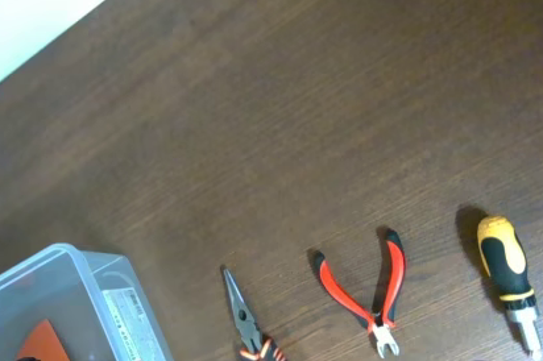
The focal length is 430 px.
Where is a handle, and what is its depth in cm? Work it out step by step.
Position in the image: (501, 250)
Endpoints: (493, 217), (516, 307)
Size in the image = sqrt((516 - 493)^2 + (307 - 217)^2) = 93 px
Real size ≈ 7.3 cm
Distance = focal length * real size / size in the image = 430 * 7.3 / 93 = 33.8 cm
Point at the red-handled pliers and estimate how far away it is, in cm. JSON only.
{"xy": [378, 323], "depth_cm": 37.4}
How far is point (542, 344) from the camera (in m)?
0.34
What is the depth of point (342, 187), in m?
0.39
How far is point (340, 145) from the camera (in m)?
0.40
